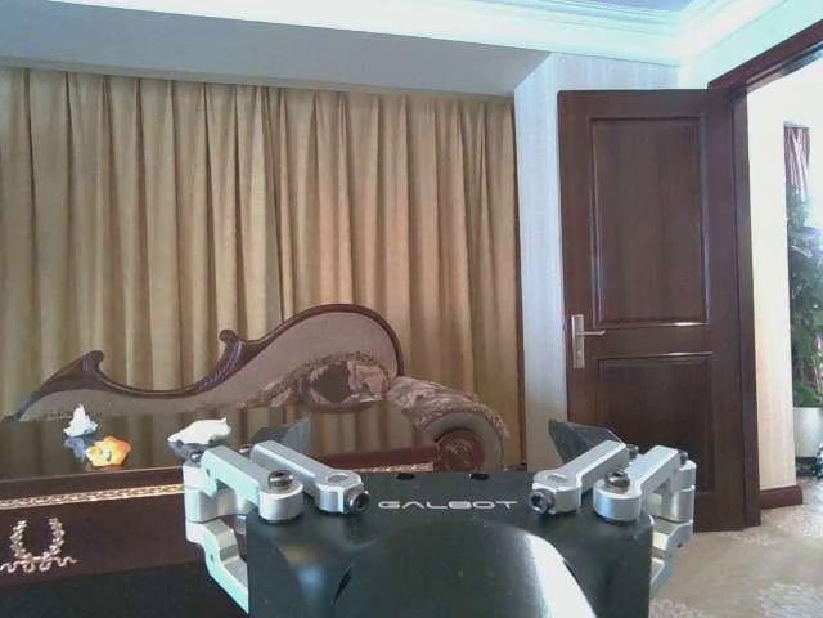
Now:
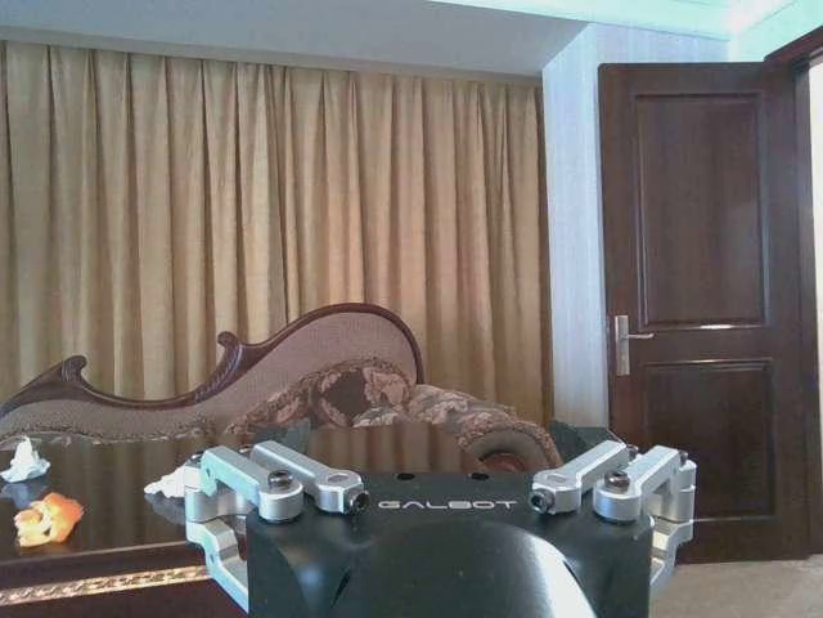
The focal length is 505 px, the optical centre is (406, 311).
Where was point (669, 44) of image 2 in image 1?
[625, 70]
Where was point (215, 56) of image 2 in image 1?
[216, 79]
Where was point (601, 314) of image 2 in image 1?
[561, 314]
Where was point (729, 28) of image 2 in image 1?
[678, 57]
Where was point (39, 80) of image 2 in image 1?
[58, 103]
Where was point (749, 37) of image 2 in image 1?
[695, 65]
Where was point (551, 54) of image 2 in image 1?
[520, 78]
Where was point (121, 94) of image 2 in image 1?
[132, 115]
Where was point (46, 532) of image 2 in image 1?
[108, 459]
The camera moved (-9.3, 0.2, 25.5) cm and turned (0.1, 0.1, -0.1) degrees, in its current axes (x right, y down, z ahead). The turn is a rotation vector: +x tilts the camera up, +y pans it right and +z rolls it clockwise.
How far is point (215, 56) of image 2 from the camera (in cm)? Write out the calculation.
Match in image 1: (216, 79)
Lens distortion: small
With the camera's turn undone = (216, 79) rotated by (-0.1, -0.1, 0.1) degrees = (216, 80)
Disparity in y = 80 - 56 = 24 px
Pixels from centre = 80 - 311 = -231 px
Depth = (focal length × move down - pixels from centre × move ahead) / disparity = (505 × 0.2 - (-231) × 25.5) / 24 = (101 - (-5890.5)) / 24 = 5991.5 / 24 = 249.6 cm
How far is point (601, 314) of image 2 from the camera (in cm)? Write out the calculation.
Match in image 1: (561, 314)
Lens distortion: small
With the camera's turn undone = (561, 314) rotated by (-0.1, -0.1, 0.1) degrees = (560, 315)
Disparity in x = 560 - 601 = -41 px
Pixels from centre = 560 - 406 = 154 px
Depth = (focal length × move right - pixels from centre × move ahead) / disparity = (505 × (-9.3) - 154 × 25.5) / (-41) = (-4696.5 - 3927) / (-41) = -8623.5 / (-41) = 210.3 cm
